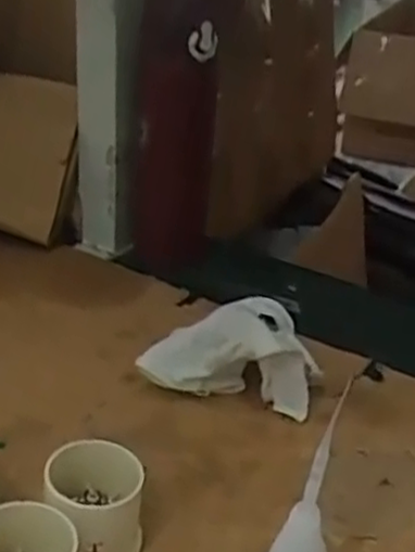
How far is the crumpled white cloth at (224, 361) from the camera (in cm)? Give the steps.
Edges: (135, 361), (309, 406)
True size ≈ 12.7 cm
Apparent size = √((309 − 135)² + (406 − 361)²) = 180 px
Focal length ≈ 810 px
Distance from the camera = focal length × true size ÷ apparent size = 810 × 12.7 ÷ 180 = 57.1 cm
